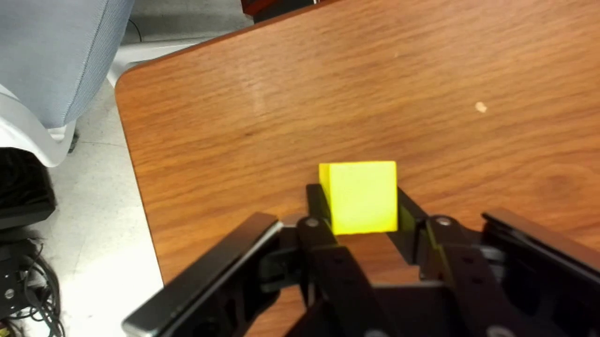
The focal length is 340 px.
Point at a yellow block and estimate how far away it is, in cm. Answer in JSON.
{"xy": [359, 183], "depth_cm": 15.1}
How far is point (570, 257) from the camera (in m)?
0.105
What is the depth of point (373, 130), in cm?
18.5
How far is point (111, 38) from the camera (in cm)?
55.1
